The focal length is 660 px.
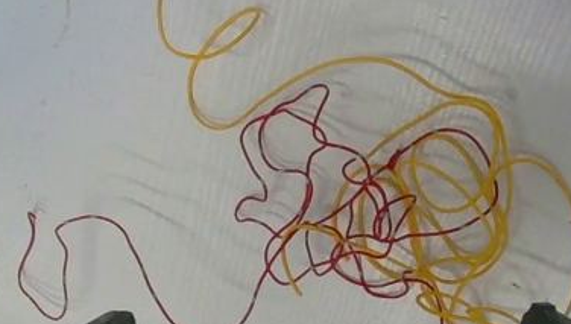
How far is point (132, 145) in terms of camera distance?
360 millimetres

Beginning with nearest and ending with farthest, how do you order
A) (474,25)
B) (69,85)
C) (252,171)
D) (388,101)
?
(474,25) < (388,101) < (252,171) < (69,85)

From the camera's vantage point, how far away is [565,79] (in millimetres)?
265

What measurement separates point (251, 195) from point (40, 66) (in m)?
0.14

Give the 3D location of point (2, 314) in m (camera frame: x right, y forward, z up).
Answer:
(-0.181, 0.424, -0.098)

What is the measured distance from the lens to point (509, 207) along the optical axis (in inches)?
10.66

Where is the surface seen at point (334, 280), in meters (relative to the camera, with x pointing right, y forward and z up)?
(0.025, 0.322, -0.059)

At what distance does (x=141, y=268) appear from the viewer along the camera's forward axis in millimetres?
371

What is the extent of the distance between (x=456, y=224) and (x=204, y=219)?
13.3 centimetres

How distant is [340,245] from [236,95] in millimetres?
90

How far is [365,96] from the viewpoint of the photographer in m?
0.30

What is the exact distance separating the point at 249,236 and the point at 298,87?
3.17 inches

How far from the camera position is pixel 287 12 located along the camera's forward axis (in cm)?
31.2

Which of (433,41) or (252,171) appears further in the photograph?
(252,171)

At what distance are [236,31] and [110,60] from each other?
0.250ft

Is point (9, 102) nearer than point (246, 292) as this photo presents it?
No

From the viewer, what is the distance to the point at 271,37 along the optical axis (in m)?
0.32

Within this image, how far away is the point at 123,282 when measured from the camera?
0.38 meters

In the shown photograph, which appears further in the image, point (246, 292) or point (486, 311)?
point (246, 292)

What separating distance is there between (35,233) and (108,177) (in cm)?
6.9

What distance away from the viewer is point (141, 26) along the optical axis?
34.6 centimetres

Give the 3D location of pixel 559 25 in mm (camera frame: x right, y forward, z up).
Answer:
(110, 263, 55)

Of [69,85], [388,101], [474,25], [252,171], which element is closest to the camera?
[474,25]
